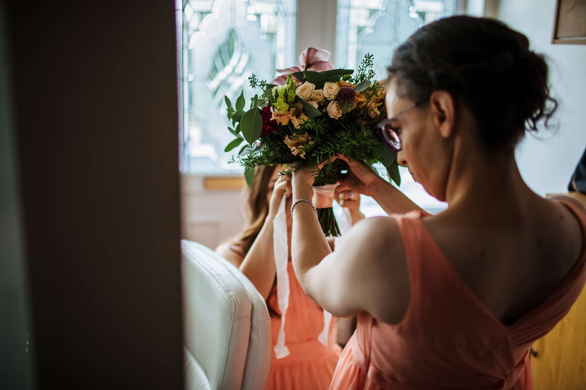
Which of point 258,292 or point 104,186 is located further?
point 258,292

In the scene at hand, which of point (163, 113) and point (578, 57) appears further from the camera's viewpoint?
point (578, 57)

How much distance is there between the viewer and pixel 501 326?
635 millimetres

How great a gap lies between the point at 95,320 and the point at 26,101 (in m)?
0.18

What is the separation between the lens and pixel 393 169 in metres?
1.17

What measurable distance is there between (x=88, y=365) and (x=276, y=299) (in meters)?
1.26

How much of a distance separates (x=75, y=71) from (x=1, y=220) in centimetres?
13

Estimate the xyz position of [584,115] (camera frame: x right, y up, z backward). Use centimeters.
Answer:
(162, 44, -227)

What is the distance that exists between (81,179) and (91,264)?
0.07 meters

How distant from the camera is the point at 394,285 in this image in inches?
23.1

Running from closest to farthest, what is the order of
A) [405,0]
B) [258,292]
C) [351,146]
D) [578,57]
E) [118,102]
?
[118,102] → [351,146] → [258,292] → [578,57] → [405,0]

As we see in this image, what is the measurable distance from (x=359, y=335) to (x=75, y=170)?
622 millimetres

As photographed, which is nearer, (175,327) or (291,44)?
(175,327)

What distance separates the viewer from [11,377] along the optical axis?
0.35 m

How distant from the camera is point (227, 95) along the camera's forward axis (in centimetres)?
262

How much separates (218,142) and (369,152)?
5.66 feet

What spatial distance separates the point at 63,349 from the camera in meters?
0.33

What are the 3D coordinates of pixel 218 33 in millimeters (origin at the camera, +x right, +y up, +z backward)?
(-462, 996, -2516)

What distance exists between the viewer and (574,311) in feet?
5.38

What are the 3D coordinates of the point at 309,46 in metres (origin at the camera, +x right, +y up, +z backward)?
(0.11, 0.96, -2.63)

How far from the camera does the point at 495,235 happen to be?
604 millimetres

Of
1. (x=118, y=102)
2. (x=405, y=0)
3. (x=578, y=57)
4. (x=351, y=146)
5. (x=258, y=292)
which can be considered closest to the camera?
(x=118, y=102)

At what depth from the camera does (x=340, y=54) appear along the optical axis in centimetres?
272
